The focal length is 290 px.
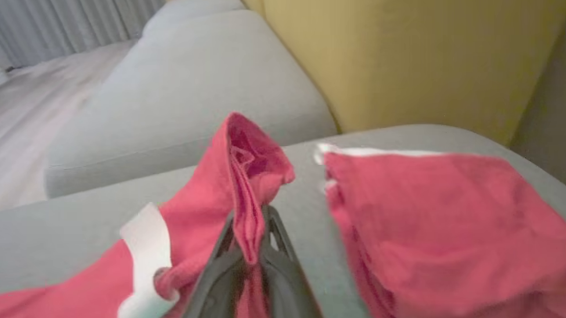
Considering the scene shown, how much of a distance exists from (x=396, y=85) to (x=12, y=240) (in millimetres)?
525

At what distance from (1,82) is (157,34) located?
2494 mm

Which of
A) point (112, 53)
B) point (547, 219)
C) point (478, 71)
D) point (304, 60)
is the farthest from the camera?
point (112, 53)

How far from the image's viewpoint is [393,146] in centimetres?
35.6

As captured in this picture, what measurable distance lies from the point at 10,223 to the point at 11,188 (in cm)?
107.6

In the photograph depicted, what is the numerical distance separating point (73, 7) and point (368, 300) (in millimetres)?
3812

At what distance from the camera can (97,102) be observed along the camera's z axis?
612 mm

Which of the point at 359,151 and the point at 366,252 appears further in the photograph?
the point at 359,151

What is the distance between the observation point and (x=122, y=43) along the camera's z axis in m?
2.970

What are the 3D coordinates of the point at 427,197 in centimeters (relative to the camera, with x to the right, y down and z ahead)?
(9.9, 2.7, 20.7)

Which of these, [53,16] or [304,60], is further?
[53,16]

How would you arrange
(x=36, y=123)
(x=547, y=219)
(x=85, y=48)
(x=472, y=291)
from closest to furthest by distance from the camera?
(x=472, y=291), (x=547, y=219), (x=36, y=123), (x=85, y=48)

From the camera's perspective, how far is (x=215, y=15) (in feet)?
3.928

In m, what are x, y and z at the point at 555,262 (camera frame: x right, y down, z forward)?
(0.142, 0.054, 0.153)

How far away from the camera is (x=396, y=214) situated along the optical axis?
191 mm

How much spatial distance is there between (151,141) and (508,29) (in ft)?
1.796

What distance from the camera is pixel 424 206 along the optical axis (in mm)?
201

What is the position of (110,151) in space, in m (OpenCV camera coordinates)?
(-0.297, -0.014, 0.468)

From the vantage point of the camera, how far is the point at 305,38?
696 mm

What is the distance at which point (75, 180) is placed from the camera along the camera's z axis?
1.491 ft

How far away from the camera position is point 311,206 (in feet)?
0.850

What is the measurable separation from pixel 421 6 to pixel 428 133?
6.20 inches

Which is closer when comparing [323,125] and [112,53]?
[323,125]
